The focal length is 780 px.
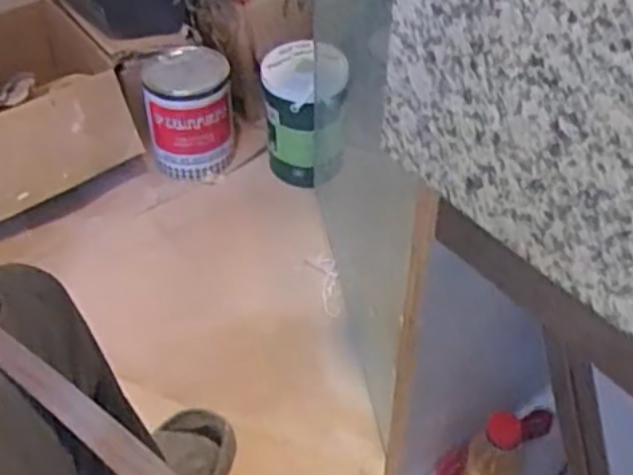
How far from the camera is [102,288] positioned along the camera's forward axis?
51.11 inches

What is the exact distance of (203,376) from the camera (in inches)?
47.18

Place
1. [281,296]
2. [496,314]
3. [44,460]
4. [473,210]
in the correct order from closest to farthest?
[473,210]
[44,460]
[496,314]
[281,296]

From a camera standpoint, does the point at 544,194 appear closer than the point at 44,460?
Yes

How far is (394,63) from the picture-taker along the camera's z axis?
468 mm

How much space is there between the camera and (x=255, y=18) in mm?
1448

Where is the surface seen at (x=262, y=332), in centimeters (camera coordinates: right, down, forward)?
(-8.8, 15.3, 125.6)

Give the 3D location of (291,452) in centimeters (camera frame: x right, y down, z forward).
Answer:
(-3.6, 30.4, 112.1)

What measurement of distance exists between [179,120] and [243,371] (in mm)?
519

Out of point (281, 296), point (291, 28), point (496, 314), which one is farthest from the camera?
point (291, 28)

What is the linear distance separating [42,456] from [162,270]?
840mm

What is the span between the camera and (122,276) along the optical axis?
1.33m

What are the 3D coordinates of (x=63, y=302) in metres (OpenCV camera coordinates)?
(-0.215, 0.055, 0.650)

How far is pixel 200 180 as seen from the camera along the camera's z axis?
1.53 metres

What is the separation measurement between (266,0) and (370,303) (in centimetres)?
65.5

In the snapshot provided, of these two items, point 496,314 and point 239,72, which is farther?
point 239,72

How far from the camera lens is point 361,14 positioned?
1.52 metres

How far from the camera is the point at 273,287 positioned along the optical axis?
133.2 centimetres

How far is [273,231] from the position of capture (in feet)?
4.70

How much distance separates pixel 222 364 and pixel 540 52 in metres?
0.92

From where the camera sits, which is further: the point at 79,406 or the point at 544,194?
the point at 79,406

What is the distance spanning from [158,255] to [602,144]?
1.09 meters

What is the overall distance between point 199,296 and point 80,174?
1.095 ft
